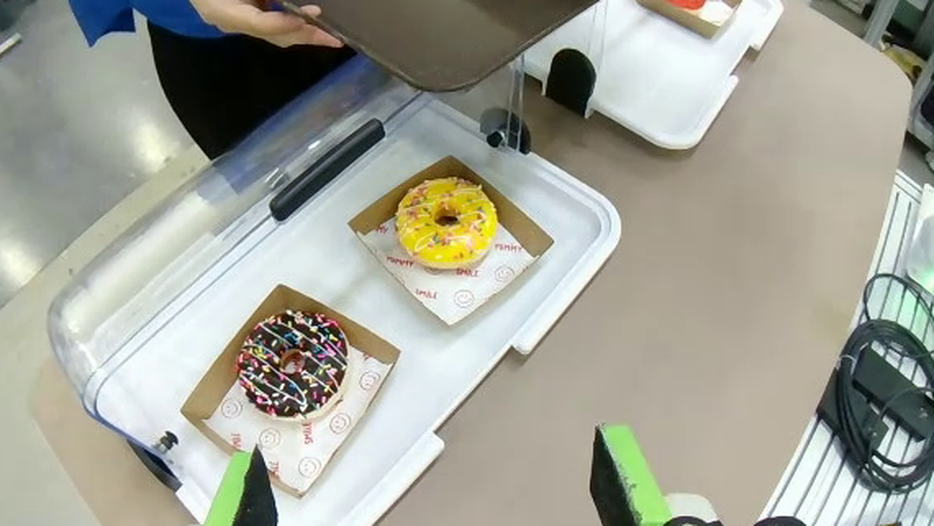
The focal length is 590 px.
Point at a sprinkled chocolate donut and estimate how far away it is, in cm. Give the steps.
Location: (290, 367)
Edges: (287, 416), (295, 311)
Span in the image = sqrt((295 - 287)**2 + (416 - 311)**2) = 105 px
Real span ~ 8.7 cm
Depth = focal length * real span / span in the image = 590 * 8.7 / 105 = 48.9 cm
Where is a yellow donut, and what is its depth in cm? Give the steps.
Location: (444, 217)
Edges: (397, 222), (497, 222)
Span in the image = 497 - 397 = 100 px
Real span ~ 9.1 cm
Depth = focal length * real span / span in the image = 590 * 9.1 / 100 = 53.7 cm
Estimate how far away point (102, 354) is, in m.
0.497
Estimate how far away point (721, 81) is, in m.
0.635
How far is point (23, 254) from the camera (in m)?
1.692
